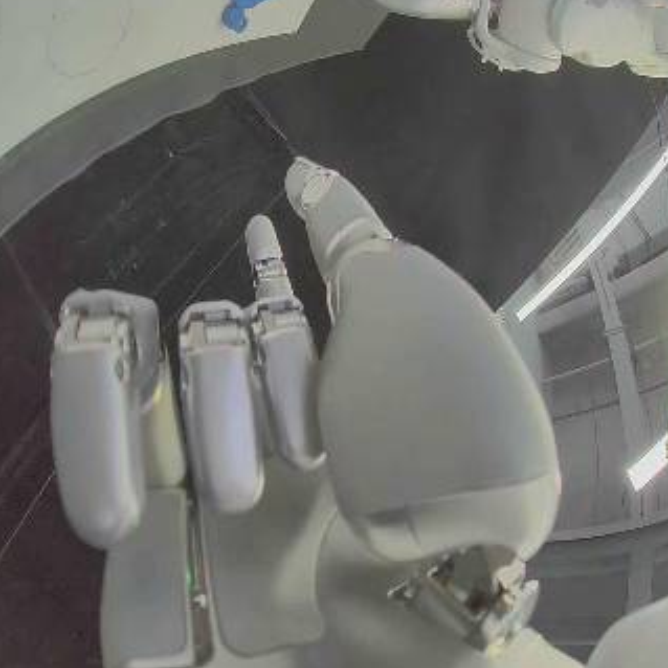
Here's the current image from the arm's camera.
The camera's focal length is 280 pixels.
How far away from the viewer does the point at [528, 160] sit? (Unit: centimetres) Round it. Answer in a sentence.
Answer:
Along the camera's viewing axis, the point at [528, 160] is 88 centimetres out.
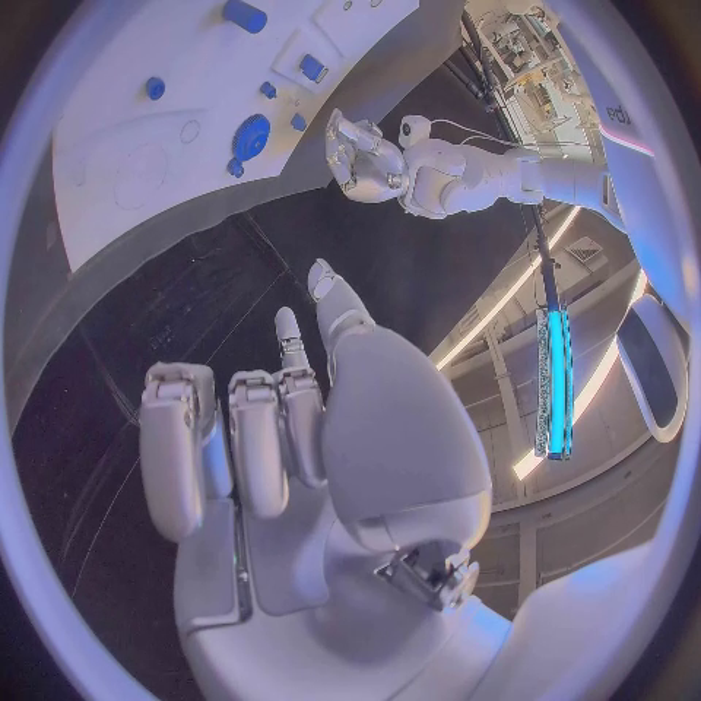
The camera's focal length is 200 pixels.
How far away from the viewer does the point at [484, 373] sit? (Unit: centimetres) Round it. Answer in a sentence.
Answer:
Along the camera's viewing axis, the point at [484, 373] is 249 centimetres out.
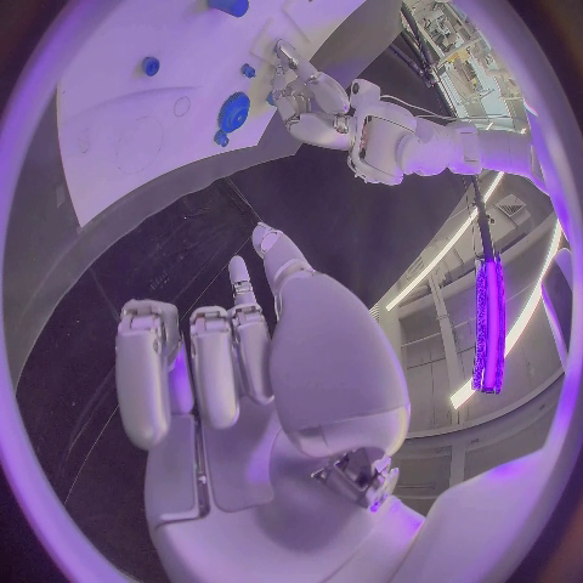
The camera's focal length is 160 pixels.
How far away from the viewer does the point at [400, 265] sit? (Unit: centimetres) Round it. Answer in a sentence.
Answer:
Along the camera's viewing axis, the point at [400, 265] is 113 centimetres out.
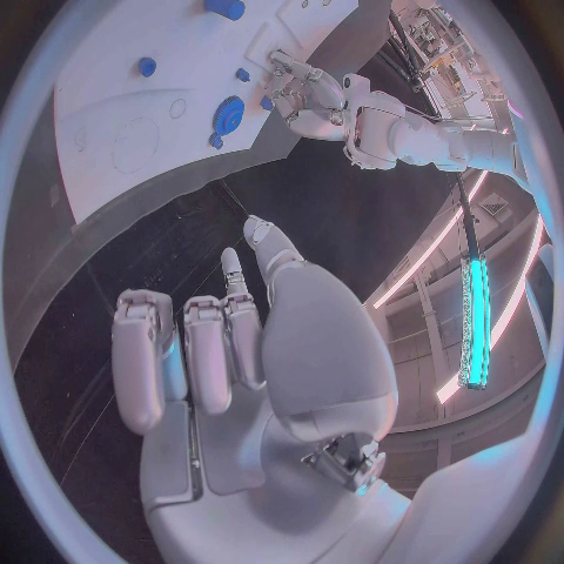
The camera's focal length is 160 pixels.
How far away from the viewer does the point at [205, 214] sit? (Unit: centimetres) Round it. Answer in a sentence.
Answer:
Along the camera's viewing axis, the point at [205, 214] is 79 centimetres out.
